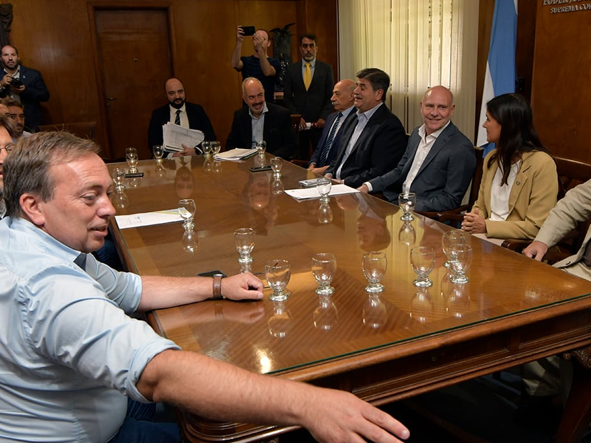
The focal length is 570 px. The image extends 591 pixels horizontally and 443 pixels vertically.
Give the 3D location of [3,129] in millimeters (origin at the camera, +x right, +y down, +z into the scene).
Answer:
(-1084, -341, 2210)

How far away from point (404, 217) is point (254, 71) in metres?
4.46

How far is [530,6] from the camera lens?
4.08 metres

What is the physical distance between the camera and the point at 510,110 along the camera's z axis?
106 inches

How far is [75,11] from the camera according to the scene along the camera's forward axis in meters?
6.96

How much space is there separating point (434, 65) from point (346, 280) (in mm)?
4158

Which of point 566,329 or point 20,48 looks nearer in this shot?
point 566,329

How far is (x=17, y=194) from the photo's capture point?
49.5 inches

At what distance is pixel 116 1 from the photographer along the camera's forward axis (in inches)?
279

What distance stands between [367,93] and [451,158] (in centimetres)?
105

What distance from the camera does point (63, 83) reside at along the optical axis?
23.2 feet

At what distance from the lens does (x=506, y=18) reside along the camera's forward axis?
4.07 metres

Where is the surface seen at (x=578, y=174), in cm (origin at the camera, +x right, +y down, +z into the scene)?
(137, -23, 270)

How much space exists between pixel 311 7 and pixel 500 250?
6133 millimetres

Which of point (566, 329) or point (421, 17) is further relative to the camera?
point (421, 17)

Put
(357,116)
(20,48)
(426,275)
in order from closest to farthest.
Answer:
(426,275) → (357,116) → (20,48)

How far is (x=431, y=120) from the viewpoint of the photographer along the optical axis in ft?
10.9

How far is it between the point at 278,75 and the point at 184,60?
66.0 inches

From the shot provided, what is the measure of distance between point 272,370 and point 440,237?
3.55ft

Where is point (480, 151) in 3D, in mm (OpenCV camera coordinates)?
(1047, -393, 3185)

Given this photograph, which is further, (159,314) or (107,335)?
(159,314)

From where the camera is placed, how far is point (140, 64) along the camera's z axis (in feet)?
24.5

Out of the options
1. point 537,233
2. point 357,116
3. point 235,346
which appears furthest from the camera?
point 357,116
